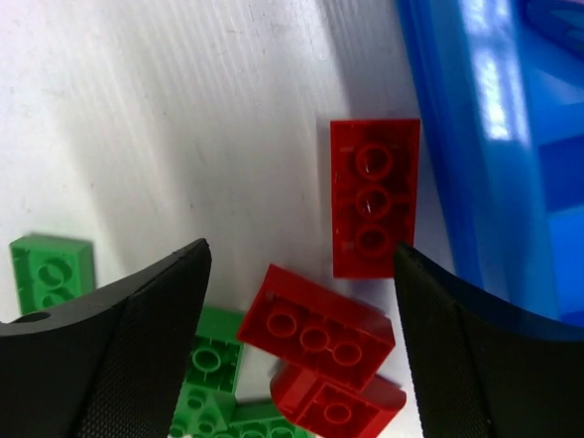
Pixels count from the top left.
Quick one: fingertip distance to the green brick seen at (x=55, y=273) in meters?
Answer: About 0.122 m.
